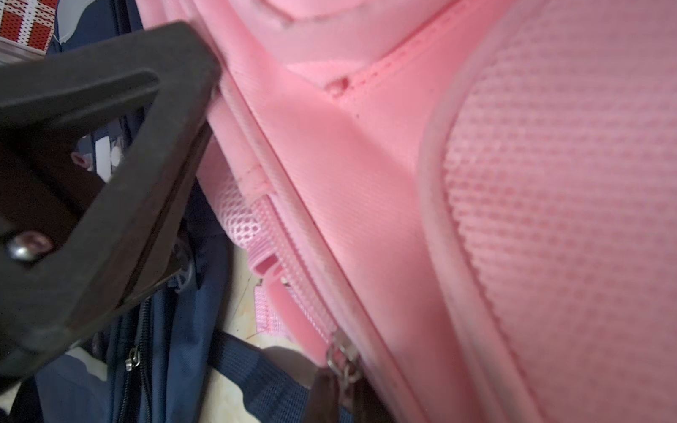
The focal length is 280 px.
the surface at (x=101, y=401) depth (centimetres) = 18.7
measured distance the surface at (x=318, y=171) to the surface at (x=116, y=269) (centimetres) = 6.2
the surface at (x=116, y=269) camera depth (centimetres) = 7.9
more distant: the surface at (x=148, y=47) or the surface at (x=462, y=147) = surface at (x=148, y=47)
